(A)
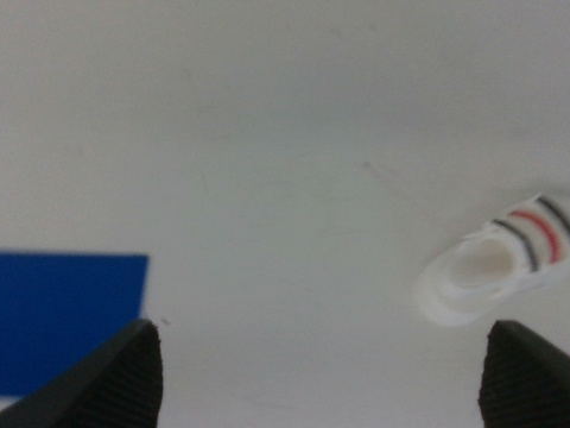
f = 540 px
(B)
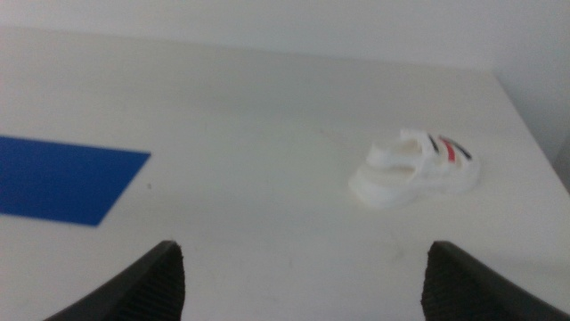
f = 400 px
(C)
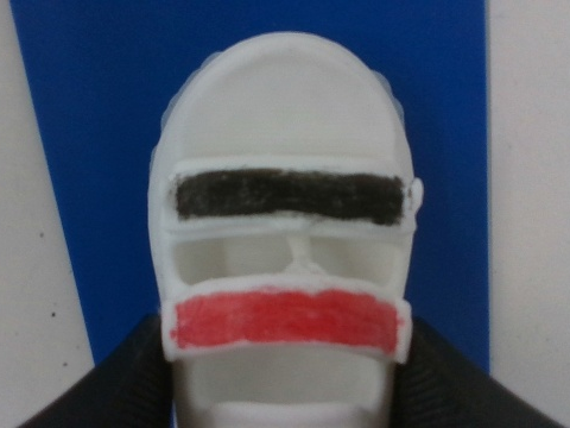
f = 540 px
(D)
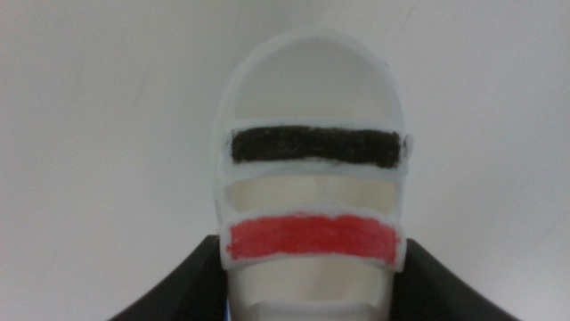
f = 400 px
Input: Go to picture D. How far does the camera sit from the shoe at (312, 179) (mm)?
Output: Around 108 mm
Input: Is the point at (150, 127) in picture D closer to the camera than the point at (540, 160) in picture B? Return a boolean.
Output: True
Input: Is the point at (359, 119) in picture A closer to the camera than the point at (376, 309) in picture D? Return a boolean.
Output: False
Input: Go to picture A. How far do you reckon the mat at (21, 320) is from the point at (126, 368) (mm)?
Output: Around 344 mm
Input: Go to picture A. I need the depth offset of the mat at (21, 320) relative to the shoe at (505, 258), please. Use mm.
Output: Around 56 mm
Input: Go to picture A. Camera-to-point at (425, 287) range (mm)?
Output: Around 370 mm
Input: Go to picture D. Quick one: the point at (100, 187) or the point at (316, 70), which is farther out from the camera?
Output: The point at (100, 187)
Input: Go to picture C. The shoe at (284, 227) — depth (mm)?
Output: Around 108 mm
